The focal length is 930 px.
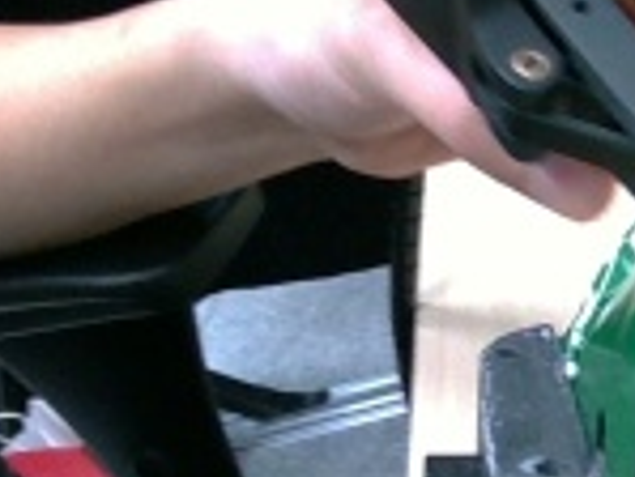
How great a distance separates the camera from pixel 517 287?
13.62 inches

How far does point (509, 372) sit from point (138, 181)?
0.26 meters

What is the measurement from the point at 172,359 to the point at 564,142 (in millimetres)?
315

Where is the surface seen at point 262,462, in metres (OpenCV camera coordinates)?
(-0.079, 0.330, 1.368)

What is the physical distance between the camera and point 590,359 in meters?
0.08

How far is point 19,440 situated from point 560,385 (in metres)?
1.14

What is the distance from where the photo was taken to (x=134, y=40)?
0.999 ft

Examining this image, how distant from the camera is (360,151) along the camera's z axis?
0.868 ft

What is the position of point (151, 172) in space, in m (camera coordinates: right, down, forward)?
(-0.054, -0.021, 0.329)

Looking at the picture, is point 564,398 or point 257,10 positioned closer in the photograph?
point 564,398

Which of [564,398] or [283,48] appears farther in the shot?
[283,48]

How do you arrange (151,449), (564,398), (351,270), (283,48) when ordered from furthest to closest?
(351,270) > (151,449) > (283,48) > (564,398)

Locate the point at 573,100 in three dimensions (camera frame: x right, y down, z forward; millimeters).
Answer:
(42, -23, 150)

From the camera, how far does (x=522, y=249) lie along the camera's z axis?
0.36m

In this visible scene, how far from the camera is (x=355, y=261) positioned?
1362 mm

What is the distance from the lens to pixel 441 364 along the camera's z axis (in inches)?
13.05

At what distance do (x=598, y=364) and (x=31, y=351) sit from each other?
36.5cm

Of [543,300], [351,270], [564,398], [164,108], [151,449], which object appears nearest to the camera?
[564,398]

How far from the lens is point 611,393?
0.250ft

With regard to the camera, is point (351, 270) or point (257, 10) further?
point (351, 270)

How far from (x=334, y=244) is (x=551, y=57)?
121.0 centimetres

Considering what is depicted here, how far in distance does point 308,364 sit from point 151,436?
1014mm

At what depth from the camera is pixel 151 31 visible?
29.8cm
